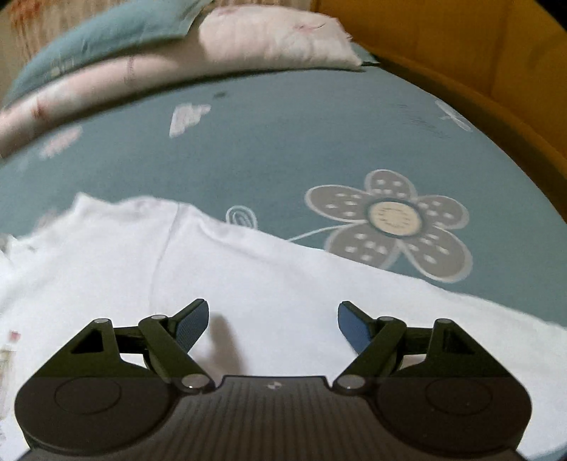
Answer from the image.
<question>What's the camera depth reading for the spot at pixel (54, 307)?
1. 4 cm 2. 16 cm 3. 8 cm 4. 35 cm</question>
<answer>2. 16 cm</answer>
<question>Please report the distance between the lens and the spot at pixel (59, 248).
1. 20 cm 2. 33 cm</question>
<answer>1. 20 cm</answer>
<question>Looking at this photo, would you say the spot at pixel (116, 61) is nearer to the camera than the spot at pixel (247, 424)?
1. No 2. Yes</question>
<answer>1. No</answer>
<question>Who is nearer to the camera, the spot at pixel (190, 108) or the spot at pixel (90, 177)?
1. the spot at pixel (90, 177) 2. the spot at pixel (190, 108)</question>
<answer>1. the spot at pixel (90, 177)</answer>
